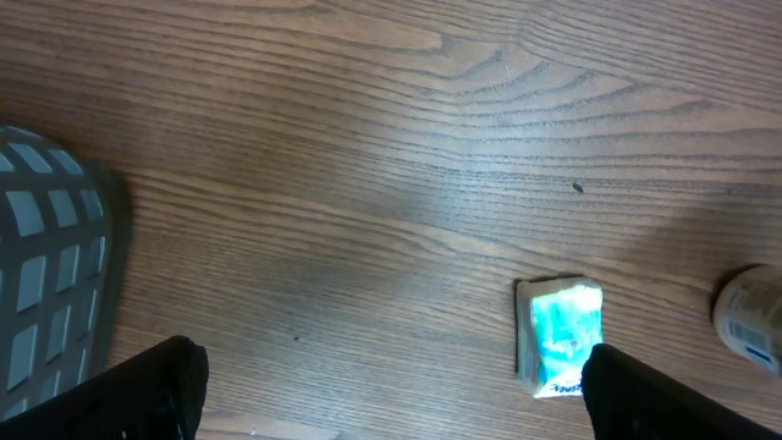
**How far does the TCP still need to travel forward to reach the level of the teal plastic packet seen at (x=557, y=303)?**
Approximately 13.1 cm.

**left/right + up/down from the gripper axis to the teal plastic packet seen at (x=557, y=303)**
Move the gripper 10.4 cm right and 8.4 cm down.

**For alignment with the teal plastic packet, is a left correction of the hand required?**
No

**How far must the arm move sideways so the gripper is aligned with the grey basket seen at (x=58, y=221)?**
Best guess: 15.1 cm left.

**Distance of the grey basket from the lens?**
17.8 cm, roughly.

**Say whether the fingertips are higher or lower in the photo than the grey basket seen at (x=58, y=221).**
The fingertips are lower in the photo.

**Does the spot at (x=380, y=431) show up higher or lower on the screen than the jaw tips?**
In the shot, the spot at (x=380, y=431) appears lower than the jaw tips.

